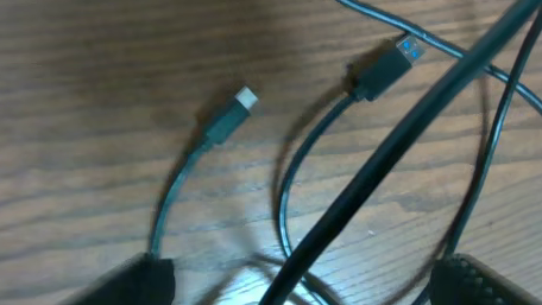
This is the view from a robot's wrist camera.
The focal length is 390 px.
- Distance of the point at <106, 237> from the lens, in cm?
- 16.9 cm
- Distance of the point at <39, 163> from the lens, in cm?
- 16.4 cm
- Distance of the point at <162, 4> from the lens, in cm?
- 16.9 cm
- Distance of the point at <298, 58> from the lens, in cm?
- 17.9 cm
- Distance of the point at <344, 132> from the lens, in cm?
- 18.4 cm
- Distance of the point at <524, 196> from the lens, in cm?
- 20.2 cm
